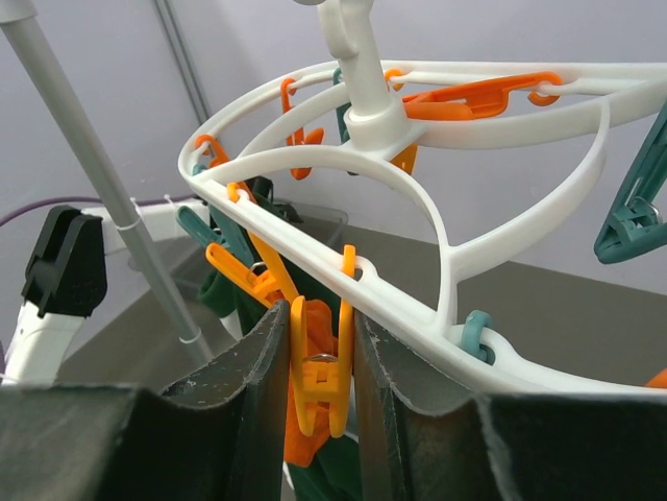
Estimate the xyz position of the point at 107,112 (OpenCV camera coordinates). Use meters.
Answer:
(-0.464, -0.291, 0.832)

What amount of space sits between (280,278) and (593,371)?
23.96 inches

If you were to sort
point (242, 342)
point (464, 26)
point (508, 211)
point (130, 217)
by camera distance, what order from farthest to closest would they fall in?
point (508, 211)
point (464, 26)
point (130, 217)
point (242, 342)

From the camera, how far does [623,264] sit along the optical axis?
70.6cm

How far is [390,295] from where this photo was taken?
0.114 m

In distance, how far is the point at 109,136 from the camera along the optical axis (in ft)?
2.783

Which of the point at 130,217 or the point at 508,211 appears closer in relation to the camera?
the point at 130,217

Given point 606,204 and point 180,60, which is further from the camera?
point 180,60

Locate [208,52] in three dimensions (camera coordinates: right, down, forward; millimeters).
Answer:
(-274, -443, 892)

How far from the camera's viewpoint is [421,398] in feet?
0.230

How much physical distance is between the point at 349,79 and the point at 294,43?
71.4 centimetres

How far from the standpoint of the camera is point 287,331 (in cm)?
11.9

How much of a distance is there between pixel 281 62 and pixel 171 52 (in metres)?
0.289

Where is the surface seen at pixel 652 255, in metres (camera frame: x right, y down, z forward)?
(0.532, 0.002, 0.672)

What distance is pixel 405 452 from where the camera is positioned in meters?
0.066

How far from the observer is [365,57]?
0.465 ft

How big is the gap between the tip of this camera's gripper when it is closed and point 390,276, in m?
0.706

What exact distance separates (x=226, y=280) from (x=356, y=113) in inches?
7.20

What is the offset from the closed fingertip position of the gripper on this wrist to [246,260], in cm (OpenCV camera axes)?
(-4.3, -1.7, 7.2)

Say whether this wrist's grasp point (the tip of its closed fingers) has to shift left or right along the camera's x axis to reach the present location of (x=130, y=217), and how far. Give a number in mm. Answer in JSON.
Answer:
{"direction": "left", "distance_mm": 168}

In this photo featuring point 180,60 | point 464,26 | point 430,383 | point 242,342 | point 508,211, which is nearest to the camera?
point 430,383

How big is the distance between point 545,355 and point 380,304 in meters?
0.643

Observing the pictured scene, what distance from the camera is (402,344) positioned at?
4.02 inches

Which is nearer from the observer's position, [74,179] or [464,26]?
[464,26]

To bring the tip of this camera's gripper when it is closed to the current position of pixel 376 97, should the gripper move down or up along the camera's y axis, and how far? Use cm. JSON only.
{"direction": "up", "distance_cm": 7.8}

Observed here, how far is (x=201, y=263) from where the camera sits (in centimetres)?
99.6

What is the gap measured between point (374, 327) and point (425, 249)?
2.626 feet
